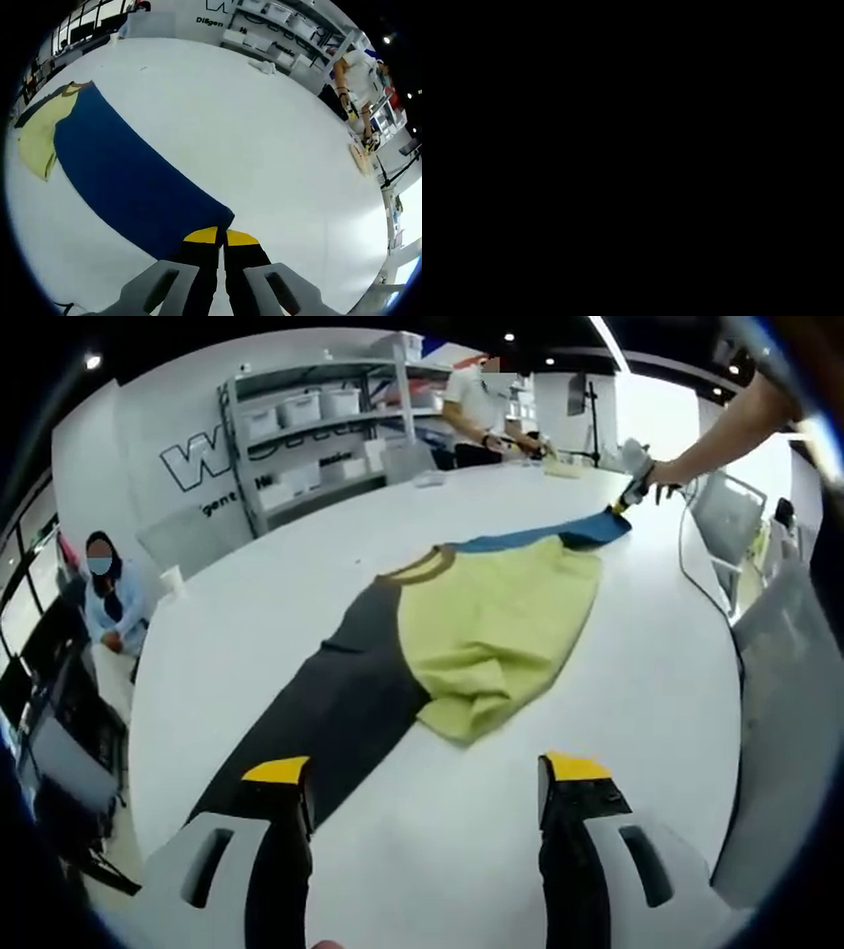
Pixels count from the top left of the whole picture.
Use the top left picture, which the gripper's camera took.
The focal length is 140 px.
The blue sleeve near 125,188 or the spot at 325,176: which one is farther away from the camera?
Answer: the spot at 325,176
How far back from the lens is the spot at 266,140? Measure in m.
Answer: 0.241 m
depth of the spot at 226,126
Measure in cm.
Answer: 22.9 cm
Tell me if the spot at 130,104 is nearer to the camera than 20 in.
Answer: yes
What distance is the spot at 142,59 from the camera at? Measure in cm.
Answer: 30.9 cm
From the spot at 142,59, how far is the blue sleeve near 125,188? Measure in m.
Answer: 0.446 m
